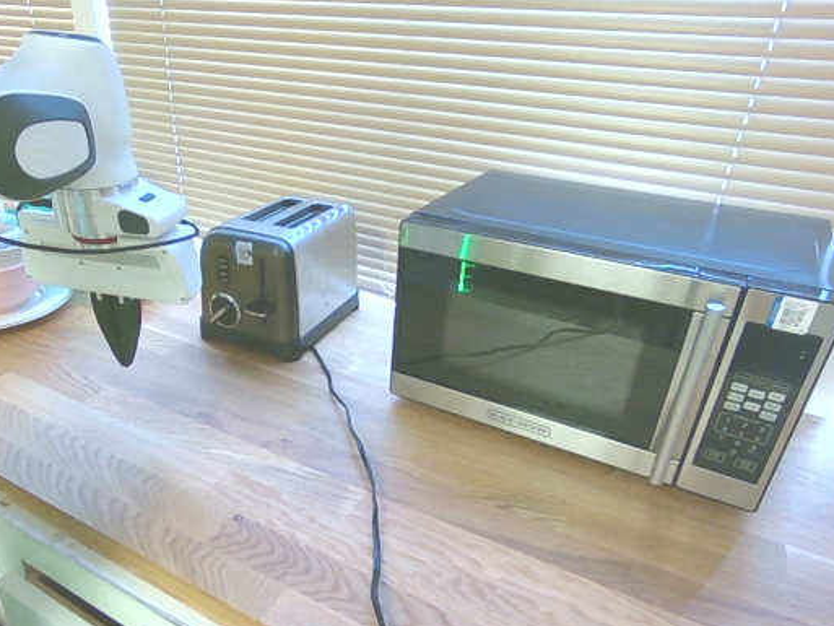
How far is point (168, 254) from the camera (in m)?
0.63
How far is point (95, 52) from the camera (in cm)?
56.0
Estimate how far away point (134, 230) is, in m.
0.62
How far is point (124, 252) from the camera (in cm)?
65.9
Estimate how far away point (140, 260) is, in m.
0.66
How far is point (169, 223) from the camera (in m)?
0.62
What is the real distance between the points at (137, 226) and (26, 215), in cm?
15.3
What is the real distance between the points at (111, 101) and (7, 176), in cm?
12.6
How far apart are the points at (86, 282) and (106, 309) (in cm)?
3.8
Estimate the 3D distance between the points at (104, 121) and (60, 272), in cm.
18.5
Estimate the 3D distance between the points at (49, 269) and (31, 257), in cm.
2.2
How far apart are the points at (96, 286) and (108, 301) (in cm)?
2.2
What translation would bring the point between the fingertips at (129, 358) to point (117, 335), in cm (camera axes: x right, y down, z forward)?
-0.4, -2.6, -2.8
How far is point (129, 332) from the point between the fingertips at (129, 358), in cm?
4.7
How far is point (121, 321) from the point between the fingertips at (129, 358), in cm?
5.9
